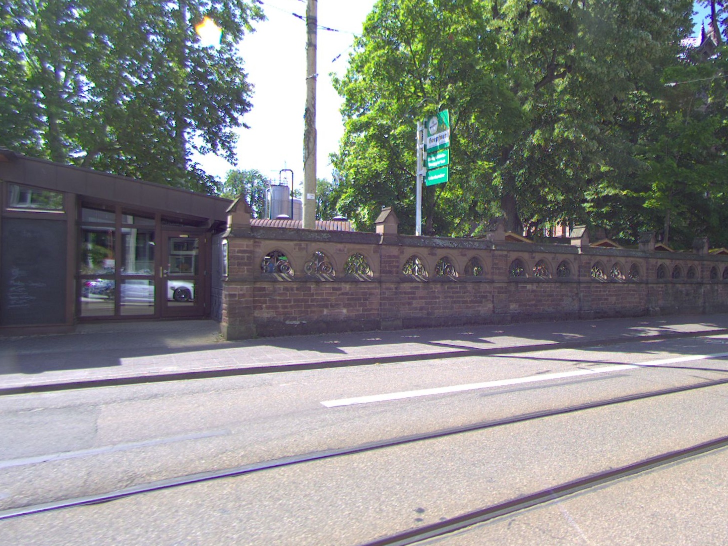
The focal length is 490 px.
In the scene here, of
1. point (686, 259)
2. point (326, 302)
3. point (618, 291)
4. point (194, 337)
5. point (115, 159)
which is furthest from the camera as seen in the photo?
point (115, 159)

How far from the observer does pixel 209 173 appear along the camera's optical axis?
25340 mm

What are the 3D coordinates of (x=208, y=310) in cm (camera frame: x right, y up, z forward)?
(-386, -90, 1255)

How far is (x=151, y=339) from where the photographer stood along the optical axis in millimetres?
9760

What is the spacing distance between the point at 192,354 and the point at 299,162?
519 cm

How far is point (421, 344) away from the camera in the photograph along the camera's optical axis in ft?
32.2

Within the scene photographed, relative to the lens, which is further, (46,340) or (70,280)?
(70,280)

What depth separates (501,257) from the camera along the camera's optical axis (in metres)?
13.4

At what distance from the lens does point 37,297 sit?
10080 millimetres

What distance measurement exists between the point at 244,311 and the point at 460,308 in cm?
565

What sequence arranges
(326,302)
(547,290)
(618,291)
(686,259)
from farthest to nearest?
(686,259), (618,291), (547,290), (326,302)

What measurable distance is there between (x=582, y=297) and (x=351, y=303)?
7931mm

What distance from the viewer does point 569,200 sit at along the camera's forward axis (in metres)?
20.1

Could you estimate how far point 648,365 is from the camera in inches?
309

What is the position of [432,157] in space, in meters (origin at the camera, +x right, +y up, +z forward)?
(1.77, 2.82, 12.35)

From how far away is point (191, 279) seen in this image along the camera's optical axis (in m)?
13.0

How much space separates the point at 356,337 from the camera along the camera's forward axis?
408 inches

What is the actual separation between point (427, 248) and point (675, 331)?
7402 millimetres

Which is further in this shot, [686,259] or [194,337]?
[686,259]

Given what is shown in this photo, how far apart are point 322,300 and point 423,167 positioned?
432cm

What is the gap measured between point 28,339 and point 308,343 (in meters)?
5.01

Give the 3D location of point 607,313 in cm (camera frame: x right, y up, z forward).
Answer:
(800, -127, 1548)

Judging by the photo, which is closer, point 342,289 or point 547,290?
point 342,289
